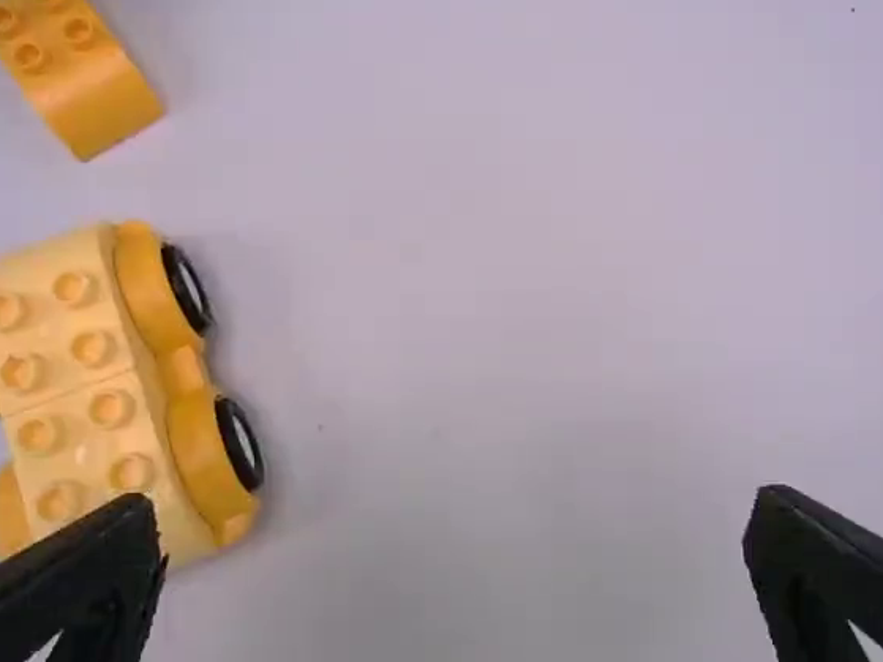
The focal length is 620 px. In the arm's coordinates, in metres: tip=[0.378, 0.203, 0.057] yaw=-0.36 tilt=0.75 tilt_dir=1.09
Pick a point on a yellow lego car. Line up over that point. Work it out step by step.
Yellow lego car: at (76, 331)
Going straight down, the gripper lands at: (422, 503)
Error right in the picture ≈ -0.087 m
Error up in the picture ≈ 0.042 m
Picture right, in the arm's axes = (cos(yaw), sin(yaw)) = (cos(-0.36), sin(-0.36)) = (0.936, -0.352)
Picture up, in the arm's axes = (-sin(yaw), cos(yaw)) = (0.352, 0.936)
Move = error right · picture right + error up · picture up = -0.087 · (0.936, -0.352) + 0.042 · (0.352, 0.936) = (-0.067, 0.070) m
Target = tip + move = (0.378, 0.203) + (-0.067, 0.070) = (0.311, 0.273) m
Distance to move = √((-0.067)² + 0.070²) = 0.097 m
Lined up before moving (within 0.02 m)? 0.097 ≥ 0.02, so no
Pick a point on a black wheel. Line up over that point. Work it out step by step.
Black wheel: at (234, 428)
Going straight down, the gripper lands at: (422, 503)
Error right in the picture ≈ -0.051 m
Error up in the picture ≈ 0.020 m
Picture right, in the arm's axes = (cos(yaw), sin(yaw)) = (cos(-0.36), sin(-0.36)) = (0.936, -0.352)
Picture up, in the arm's axes = (-sin(yaw), cos(yaw)) = (0.352, 0.936)
Move = error right · picture right + error up · picture up = -0.051 · (0.936, -0.352) + 0.020 · (0.352, 0.936) = (-0.041, 0.037) m
Target = tip + move = (0.378, 0.203) + (-0.041, 0.037) = (0.337, 0.240) m
Distance to move = √((-0.041)² + 0.037²) = 0.055 m
Lined up before moving (within 0.02 m)? 0.055 ≥ 0.02, so no
